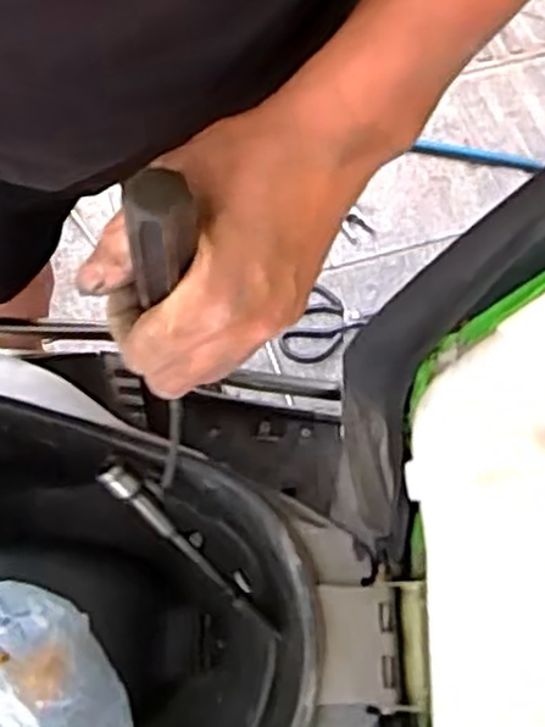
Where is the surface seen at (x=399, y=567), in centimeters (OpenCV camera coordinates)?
(7.8, 12.7, 55.7)

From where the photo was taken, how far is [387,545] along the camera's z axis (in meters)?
0.55

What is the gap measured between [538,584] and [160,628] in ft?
0.98

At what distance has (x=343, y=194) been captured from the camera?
0.35 m

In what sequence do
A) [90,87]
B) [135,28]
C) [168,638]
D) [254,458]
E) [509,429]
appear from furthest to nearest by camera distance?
[254,458] > [168,638] > [509,429] > [90,87] > [135,28]

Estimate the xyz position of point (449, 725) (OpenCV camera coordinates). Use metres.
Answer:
(0.093, 0.191, 0.479)

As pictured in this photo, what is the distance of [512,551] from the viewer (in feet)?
1.58

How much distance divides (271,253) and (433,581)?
258 mm

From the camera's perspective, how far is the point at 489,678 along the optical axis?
47.7 centimetres

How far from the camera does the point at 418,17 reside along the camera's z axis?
313mm

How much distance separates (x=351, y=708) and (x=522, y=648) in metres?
0.12

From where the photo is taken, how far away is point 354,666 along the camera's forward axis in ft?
1.77

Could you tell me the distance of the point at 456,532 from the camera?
1.609ft

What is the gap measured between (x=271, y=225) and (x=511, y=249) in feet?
0.30

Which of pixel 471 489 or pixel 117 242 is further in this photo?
pixel 471 489

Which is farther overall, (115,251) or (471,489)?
(471,489)

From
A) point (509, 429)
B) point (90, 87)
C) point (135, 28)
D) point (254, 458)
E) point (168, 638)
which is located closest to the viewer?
point (135, 28)

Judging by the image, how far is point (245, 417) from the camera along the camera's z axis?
2.912 feet

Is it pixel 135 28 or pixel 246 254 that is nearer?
pixel 135 28

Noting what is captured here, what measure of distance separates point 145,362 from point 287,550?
0.25 m

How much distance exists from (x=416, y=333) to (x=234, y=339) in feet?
0.35

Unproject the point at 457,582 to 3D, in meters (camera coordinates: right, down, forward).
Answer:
(0.102, 0.121, 0.497)

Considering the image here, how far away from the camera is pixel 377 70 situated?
0.32m
